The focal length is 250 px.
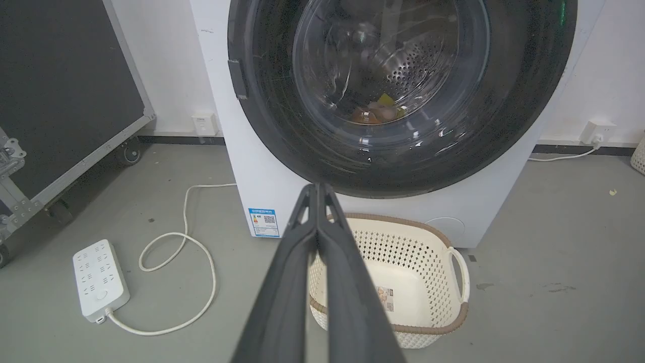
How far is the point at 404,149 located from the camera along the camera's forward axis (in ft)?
1.53

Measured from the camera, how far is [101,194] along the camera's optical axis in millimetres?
939

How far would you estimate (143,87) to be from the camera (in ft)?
3.50

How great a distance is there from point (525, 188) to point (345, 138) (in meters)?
0.80

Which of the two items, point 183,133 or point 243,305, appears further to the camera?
point 183,133

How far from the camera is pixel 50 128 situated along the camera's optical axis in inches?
27.11

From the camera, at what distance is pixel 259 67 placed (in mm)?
397

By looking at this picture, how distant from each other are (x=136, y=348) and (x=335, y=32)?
29.61 inches

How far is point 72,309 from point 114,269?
0.410 feet

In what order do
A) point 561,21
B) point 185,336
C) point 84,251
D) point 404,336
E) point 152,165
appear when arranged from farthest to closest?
1. point 152,165
2. point 84,251
3. point 185,336
4. point 404,336
5. point 561,21

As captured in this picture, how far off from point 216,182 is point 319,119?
0.64m

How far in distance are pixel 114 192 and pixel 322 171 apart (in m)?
0.94

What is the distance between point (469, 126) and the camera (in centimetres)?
41.2

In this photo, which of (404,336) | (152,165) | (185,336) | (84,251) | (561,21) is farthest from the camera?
(152,165)

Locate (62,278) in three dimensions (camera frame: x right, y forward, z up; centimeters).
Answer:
(-72.4, 64.7, -28.9)

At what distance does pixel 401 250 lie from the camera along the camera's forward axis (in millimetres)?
610

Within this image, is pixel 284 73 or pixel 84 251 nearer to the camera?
pixel 284 73

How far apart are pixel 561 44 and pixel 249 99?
0.46 meters

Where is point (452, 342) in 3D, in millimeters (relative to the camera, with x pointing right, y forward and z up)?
(275, 503, -352)

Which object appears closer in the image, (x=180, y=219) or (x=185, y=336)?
(x=185, y=336)

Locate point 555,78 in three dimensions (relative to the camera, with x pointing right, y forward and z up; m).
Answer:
(0.337, 0.337, 0.139)

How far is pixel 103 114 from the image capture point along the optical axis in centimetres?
87.7

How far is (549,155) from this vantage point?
1.03 meters
